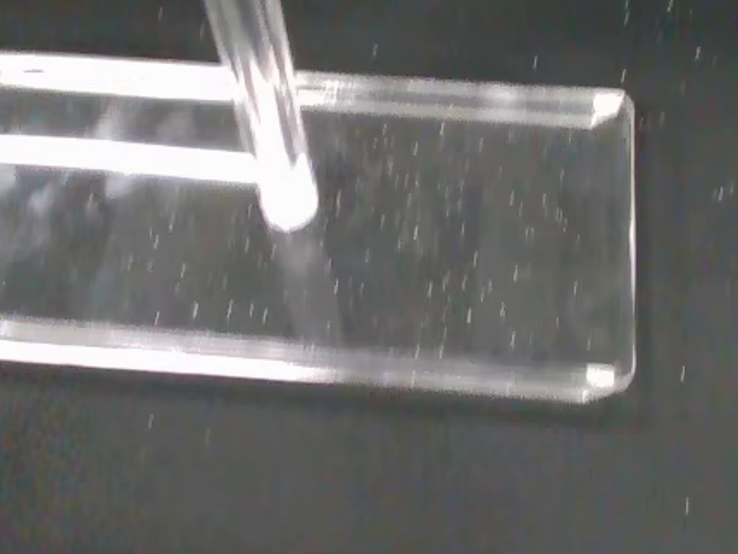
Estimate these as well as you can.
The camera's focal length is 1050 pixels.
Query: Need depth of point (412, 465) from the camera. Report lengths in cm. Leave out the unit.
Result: 27.2
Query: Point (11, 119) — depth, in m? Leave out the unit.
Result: 0.332
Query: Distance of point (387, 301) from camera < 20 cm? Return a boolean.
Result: false
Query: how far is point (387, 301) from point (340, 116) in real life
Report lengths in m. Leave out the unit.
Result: 0.066
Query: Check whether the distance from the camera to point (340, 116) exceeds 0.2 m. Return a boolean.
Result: true
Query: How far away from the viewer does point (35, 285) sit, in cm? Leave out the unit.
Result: 30.3
